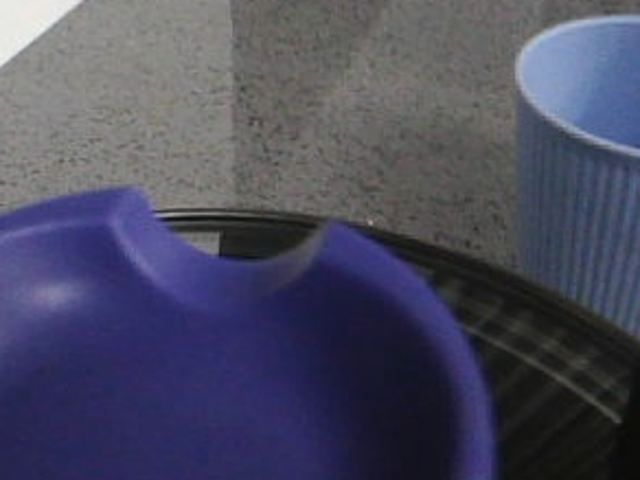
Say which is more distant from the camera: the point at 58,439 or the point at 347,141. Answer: The point at 347,141
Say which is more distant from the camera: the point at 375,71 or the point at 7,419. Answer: The point at 375,71
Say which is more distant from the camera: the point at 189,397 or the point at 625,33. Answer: The point at 625,33
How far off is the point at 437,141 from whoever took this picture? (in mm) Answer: 484 mm
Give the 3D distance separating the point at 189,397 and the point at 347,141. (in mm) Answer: 376 mm
